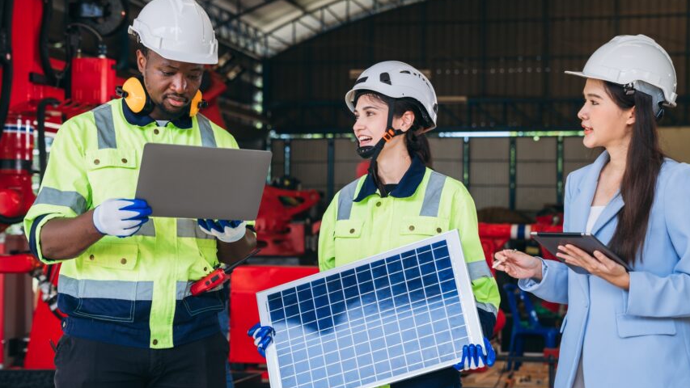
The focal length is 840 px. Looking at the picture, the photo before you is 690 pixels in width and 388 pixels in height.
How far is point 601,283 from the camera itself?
2.45m

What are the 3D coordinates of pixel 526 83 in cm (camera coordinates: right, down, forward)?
(555, -339, 2554)

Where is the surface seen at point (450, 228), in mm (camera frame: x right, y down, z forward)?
(339, 110, 2674)

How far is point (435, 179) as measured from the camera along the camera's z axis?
2.71 metres

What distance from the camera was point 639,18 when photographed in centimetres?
2495

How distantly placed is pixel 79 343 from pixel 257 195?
619 mm

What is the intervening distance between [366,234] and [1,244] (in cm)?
834

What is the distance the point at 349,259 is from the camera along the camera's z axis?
2720mm

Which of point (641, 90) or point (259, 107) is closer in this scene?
point (641, 90)

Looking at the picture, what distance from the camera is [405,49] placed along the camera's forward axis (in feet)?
86.7

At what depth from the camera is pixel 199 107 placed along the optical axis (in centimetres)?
250

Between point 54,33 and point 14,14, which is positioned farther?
point 54,33

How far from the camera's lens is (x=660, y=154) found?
7.93 feet

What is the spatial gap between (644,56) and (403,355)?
1.15m

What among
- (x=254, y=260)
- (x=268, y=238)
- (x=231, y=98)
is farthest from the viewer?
(x=231, y=98)

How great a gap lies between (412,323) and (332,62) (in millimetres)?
24821

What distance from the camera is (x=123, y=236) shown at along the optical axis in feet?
6.90

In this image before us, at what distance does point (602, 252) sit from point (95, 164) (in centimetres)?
142

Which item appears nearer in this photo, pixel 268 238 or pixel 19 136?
pixel 19 136

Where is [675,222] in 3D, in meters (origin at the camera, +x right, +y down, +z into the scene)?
(0.92, 0.08, 2.30)

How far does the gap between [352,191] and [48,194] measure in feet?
3.24

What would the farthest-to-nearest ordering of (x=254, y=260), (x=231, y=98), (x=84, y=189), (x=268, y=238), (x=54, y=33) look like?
(x=231, y=98) → (x=54, y=33) → (x=268, y=238) → (x=254, y=260) → (x=84, y=189)

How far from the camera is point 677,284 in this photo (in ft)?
7.47
